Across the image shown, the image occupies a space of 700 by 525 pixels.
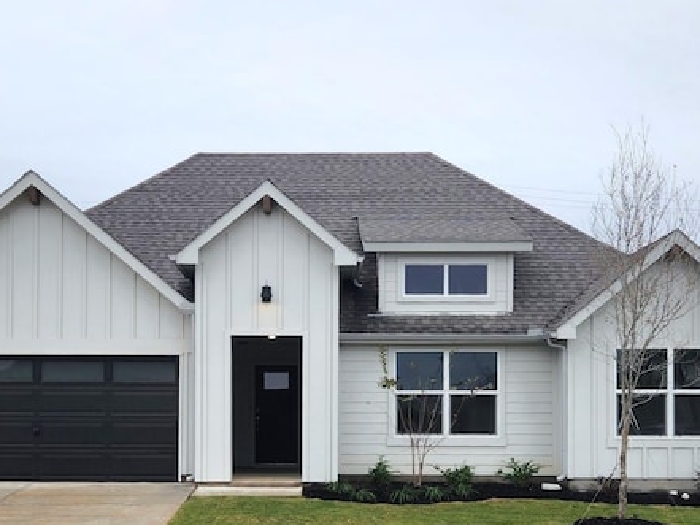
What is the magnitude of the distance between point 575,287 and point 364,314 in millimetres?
4104

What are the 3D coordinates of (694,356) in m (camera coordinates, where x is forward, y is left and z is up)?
(17.19, -5.85, -1.59)

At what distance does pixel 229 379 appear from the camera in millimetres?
16721

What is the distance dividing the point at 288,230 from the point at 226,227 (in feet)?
3.46

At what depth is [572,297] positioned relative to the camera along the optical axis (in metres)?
18.8

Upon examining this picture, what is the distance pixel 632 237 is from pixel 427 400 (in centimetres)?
546

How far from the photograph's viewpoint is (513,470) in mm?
17555

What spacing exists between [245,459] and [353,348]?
3.89 metres

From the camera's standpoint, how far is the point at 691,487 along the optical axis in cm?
1691

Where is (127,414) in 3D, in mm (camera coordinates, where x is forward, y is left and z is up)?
(17402, 3878, -2659)

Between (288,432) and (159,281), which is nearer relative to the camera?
(159,281)

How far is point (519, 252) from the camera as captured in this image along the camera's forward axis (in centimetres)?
1994

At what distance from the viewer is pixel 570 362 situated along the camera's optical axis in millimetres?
16935

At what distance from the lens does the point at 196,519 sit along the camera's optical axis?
1359 cm

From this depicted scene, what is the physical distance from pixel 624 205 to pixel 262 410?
30.2 feet

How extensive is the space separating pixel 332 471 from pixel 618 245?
20.0 feet

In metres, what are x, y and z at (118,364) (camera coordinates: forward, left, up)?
(17.47, 4.06, -1.78)

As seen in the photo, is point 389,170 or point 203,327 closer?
point 203,327

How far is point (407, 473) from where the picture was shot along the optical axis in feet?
57.7

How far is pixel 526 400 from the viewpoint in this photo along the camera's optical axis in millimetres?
17852
